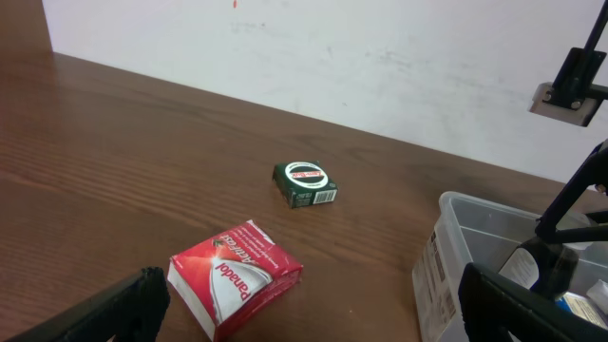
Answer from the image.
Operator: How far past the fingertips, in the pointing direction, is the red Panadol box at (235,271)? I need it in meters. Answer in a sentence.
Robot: The along-axis distance from the fingertips to the red Panadol box at (235,271) works out to 0.111 m.
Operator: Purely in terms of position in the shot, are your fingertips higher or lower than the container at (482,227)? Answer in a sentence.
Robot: In the shot, the fingertips appear lower than the container at (482,227).
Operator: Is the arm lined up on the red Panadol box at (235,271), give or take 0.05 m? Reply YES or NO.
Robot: NO.
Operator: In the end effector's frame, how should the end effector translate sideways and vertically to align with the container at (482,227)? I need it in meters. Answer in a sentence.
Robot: The alignment correction needed for the container at (482,227) in gripper coordinates is 0.168 m to the right and 0.104 m down.
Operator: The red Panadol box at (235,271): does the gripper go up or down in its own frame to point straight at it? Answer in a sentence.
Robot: In the gripper's own frame, the vertical direction toward the red Panadol box at (235,271) is down.
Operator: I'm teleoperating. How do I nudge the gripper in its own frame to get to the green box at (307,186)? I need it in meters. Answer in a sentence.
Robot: In the gripper frame, the offset from the fingertips to the green box at (307,186) is 0.002 m to the right, 0.108 m down and 0.256 m forward.
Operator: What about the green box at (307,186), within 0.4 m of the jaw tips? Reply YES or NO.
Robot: YES.
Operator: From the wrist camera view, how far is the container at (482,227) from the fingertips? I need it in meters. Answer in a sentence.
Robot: The container is located 0.259 m from the end effector's fingertips.
